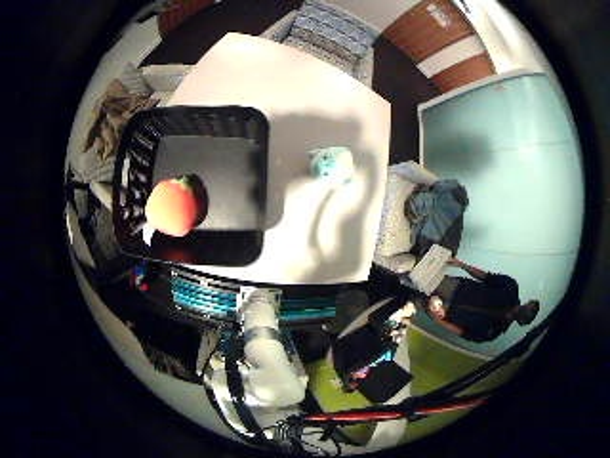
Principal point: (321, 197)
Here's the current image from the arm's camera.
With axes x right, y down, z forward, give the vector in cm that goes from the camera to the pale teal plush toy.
(2.0, -6.9, 35.1)
